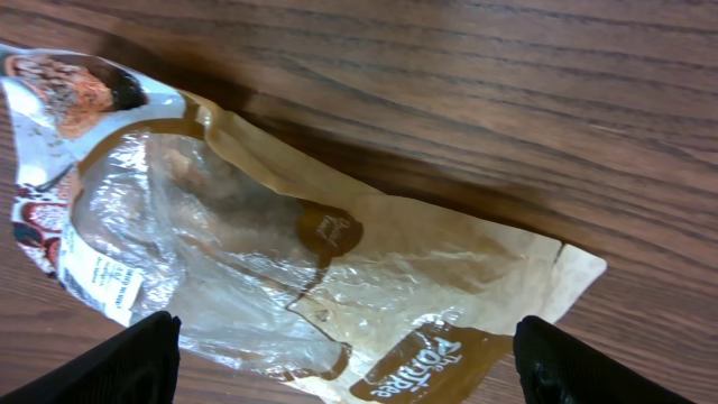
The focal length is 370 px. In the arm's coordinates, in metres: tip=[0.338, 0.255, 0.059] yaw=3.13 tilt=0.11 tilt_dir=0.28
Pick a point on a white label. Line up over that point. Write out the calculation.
White label: at (101, 281)
Where the gripper would land: (365, 267)
Offset right in the picture ≈ -0.102 m
Offset up in the picture ≈ -0.016 m
Picture right, in the arm's axes = (cos(yaw), sin(yaw)) = (cos(3.13), sin(3.13)) = (-1.000, 0.012)
Picture up, in the arm's axes = (-sin(yaw), cos(yaw)) = (-0.012, -1.000)
Move = offset right · picture right + offset up · picture up = -0.102 · (-1.000, 0.012) + (-0.016) · (-0.012, -1.000) = (0.102, 0.015) m
Target = tip + move = (0.338, 0.255) + (0.102, 0.015) = (0.440, 0.270) m
Length of the move = √(0.102² + 0.015²) = 0.103 m
Lined up to begin with (within 0.02 m)? 0.103 ≥ 0.02, so no
